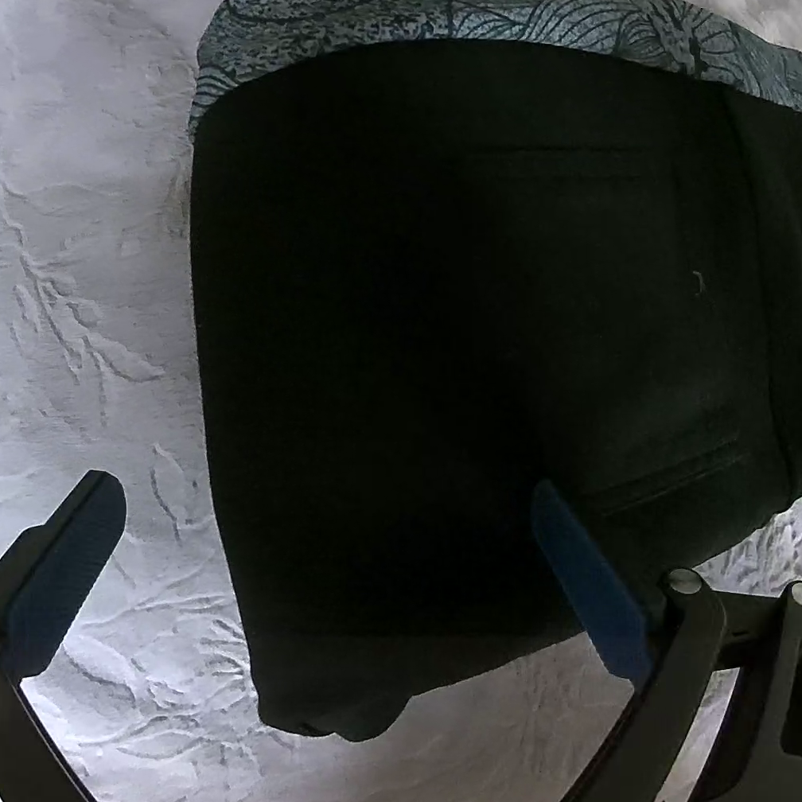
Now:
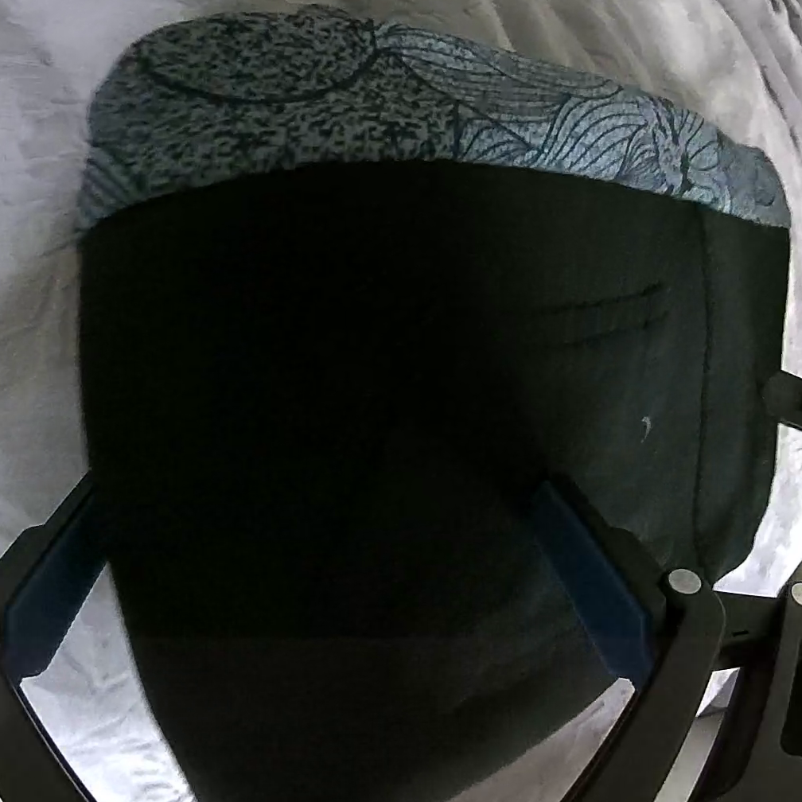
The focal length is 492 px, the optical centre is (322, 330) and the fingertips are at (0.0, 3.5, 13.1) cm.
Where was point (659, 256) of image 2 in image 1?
[676, 124]
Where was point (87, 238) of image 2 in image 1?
[199, 124]
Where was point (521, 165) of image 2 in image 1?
[510, 38]
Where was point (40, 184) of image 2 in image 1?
[166, 112]
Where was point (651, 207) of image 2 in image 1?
[662, 82]
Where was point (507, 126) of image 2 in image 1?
[492, 10]
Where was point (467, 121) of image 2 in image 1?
[458, 9]
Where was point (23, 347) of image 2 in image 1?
[152, 226]
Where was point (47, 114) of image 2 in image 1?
[169, 66]
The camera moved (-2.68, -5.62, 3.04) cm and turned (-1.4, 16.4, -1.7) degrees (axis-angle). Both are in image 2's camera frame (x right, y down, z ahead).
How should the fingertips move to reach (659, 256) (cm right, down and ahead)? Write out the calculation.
In image 1: (676, 124)
Lens distortion: too large to triangulate
Estimated depth: about 14.4 cm
Right of the camera: about 12.1 cm
Down from the camera: about -2.6 cm
From the fingertips = (right, down, depth) - fingertips = (12.1, -2.6, 14.4) - (0.0, 3.5, 13.1) = (12.1, -6.1, 1.3) cm
Between the fingers? no
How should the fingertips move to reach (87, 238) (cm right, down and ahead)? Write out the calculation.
In image 1: (199, 124)
Lens distortion: too large to triangulate
Estimated depth: about 11.2 cm
Right of the camera: about -5.9 cm
Down from the camera: about -2.3 cm
From the fingertips = (right, down, depth) - fingertips = (-5.9, -2.3, 11.2) - (0.0, 3.5, 13.1) = (-5.9, -5.8, -1.9) cm
Between the fingers? no
